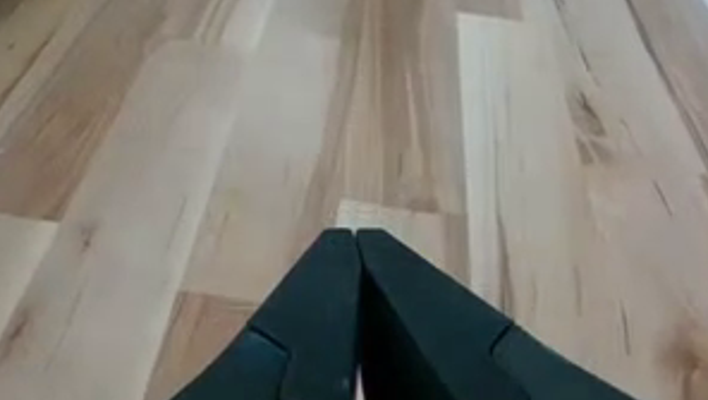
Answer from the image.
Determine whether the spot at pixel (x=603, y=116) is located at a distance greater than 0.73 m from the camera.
No
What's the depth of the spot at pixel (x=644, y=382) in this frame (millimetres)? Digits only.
232
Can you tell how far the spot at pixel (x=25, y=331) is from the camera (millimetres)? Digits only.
215
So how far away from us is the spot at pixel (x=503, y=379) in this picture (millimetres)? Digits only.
67
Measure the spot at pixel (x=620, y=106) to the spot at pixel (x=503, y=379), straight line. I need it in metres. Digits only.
0.292
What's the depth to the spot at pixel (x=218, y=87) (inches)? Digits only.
12.2
